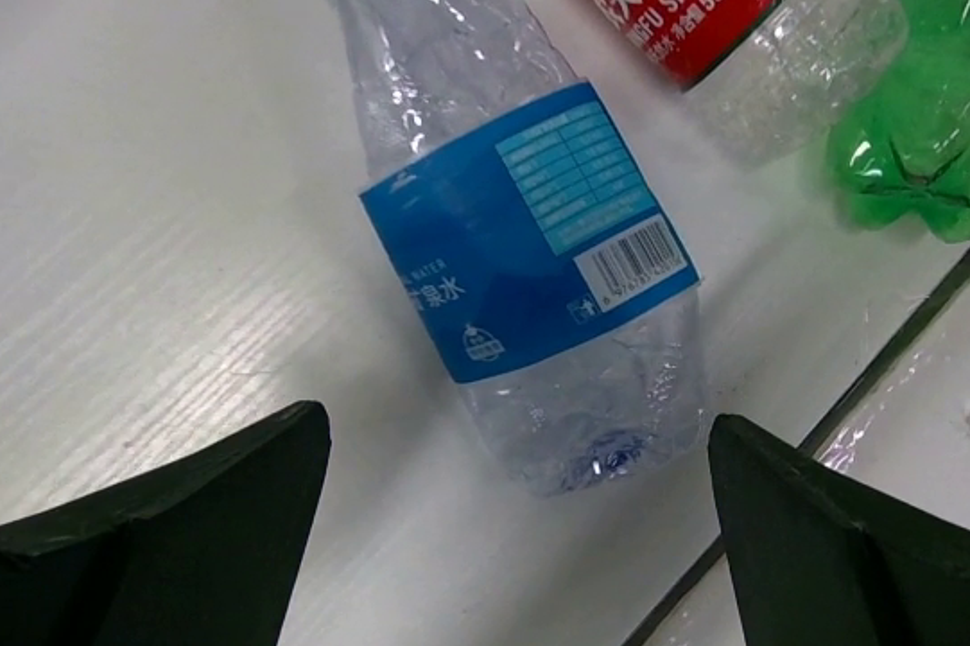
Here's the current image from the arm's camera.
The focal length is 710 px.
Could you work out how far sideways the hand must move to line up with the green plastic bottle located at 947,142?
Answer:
right 12.6 centimetres
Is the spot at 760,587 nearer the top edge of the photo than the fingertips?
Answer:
no
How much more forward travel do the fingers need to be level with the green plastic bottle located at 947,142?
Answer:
approx. 9.9 centimetres
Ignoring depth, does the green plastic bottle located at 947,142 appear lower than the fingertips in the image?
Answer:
no
